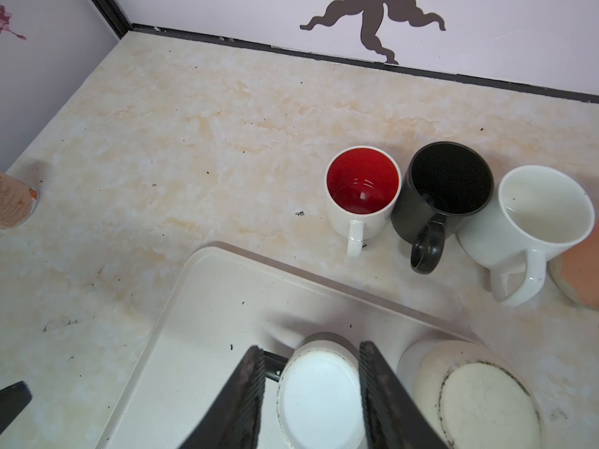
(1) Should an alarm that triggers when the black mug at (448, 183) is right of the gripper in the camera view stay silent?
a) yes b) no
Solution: b
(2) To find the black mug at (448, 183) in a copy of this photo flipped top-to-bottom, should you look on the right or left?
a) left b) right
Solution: b
